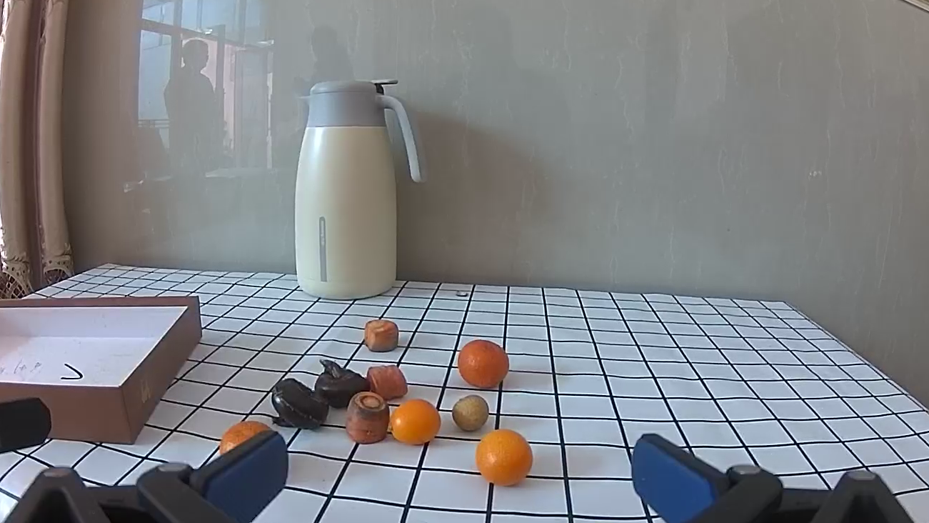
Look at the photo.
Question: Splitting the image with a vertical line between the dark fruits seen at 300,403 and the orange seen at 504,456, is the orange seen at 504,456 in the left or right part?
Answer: right

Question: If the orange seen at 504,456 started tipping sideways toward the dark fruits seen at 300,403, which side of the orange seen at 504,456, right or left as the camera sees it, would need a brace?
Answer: left

